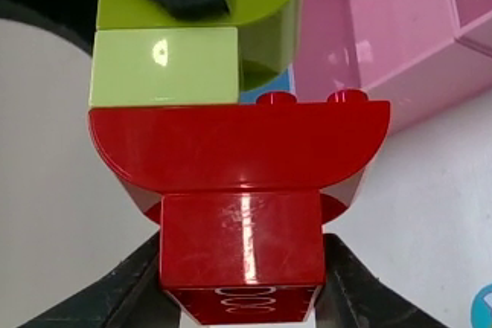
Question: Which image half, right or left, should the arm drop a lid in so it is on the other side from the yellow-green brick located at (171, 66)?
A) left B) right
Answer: B

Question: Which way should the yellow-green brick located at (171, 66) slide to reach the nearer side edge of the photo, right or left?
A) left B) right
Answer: A

